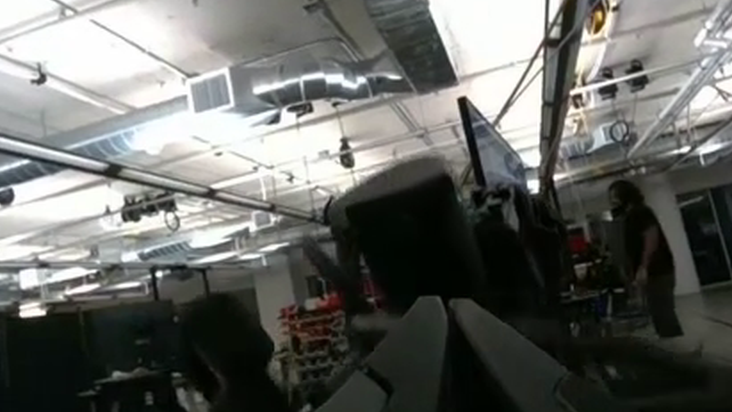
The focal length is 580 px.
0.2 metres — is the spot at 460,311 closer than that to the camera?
yes

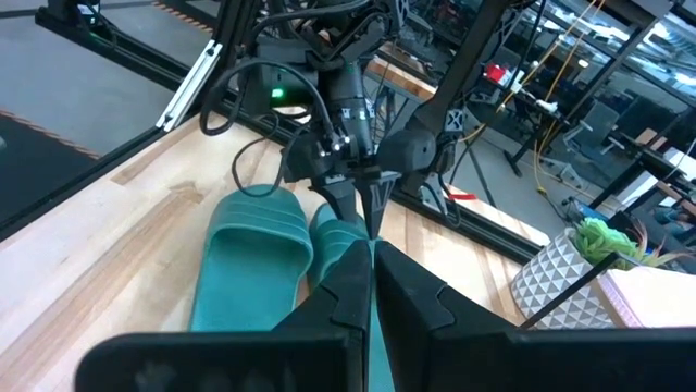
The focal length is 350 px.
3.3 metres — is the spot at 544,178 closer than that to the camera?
no

